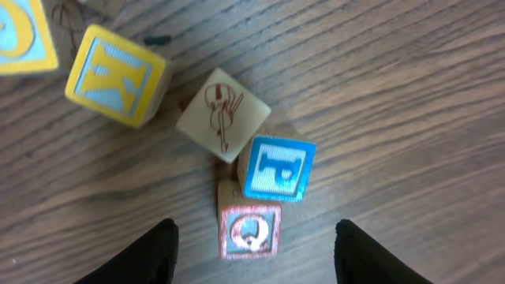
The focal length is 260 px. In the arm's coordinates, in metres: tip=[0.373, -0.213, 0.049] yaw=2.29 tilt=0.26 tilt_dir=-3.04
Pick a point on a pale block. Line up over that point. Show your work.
Pale block: pixel (249, 217)
Going straight down, the gripper lands at: (242, 198)
Error right in the picture ~ 0.003 m
Error up in the picture ~ -0.009 m
Picture right, in the arm's axes = (cos(yaw), sin(yaw)) = (cos(2.29), sin(2.29)) = (-0.659, 0.752)
Picture up, in the arm's axes = (-sin(yaw), cos(yaw)) = (-0.752, -0.659)
Move = error right * picture right + error up * picture up = 0.003 * (-0.659, 0.752) + (-0.009) * (-0.752, -0.659) = (0.005, 0.008) m
New position = tip + move = (0.373, -0.213) + (0.005, 0.008) = (0.378, -0.205) m
Length of the move = sqrt(0.005**2 + 0.008**2) = 0.009 m
Lined up to begin with (within 0.02 m)? 0.009 < 0.02, so yes
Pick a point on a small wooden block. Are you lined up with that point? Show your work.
Small wooden block: pixel (120, 78)
Going straight down, the gripper lands at: (242, 198)
Error right in the picture ~ -0.048 m
Error up in the picture ~ 0.055 m
Picture right, in the arm's axes = (cos(yaw), sin(yaw)) = (cos(2.29), sin(2.29)) = (-0.659, 0.752)
Picture up, in the arm's axes = (-sin(yaw), cos(yaw)) = (-0.752, -0.659)
Move = error right * picture right + error up * picture up = -0.048 * (-0.659, 0.752) + 0.055 * (-0.752, -0.659) = (-0.010, -0.072) m
New position = tip + move = (0.373, -0.213) + (-0.010, -0.072) = (0.363, -0.285) m
Length of the move = sqrt((-0.010)**2 + (-0.072)**2) = 0.073 m
Lined up (within 0.02 m)? 0.073 >= 0.02, so no
